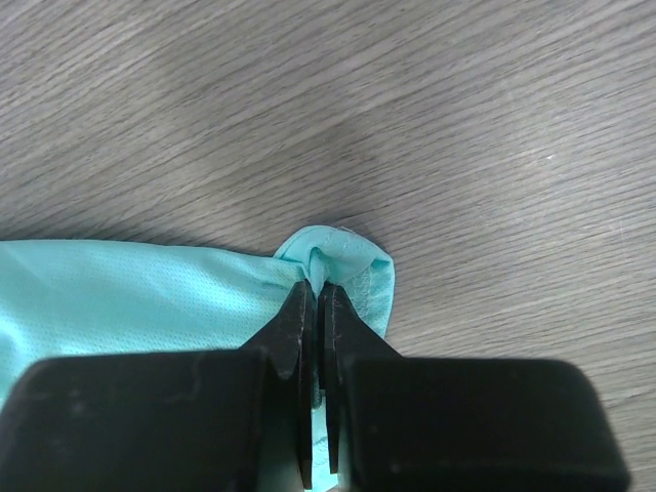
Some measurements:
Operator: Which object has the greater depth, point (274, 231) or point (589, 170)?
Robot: Point (274, 231) is further.
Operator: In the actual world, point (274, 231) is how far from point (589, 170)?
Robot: 10.6 centimeters or so.
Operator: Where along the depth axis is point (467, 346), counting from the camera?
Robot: Roughly 15.2 centimeters.
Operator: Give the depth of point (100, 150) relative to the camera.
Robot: Looks like 14.9 centimeters.
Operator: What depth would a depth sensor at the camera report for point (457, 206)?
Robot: 13.4 centimeters.
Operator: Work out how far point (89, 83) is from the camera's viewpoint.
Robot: Close to 14.0 centimeters.
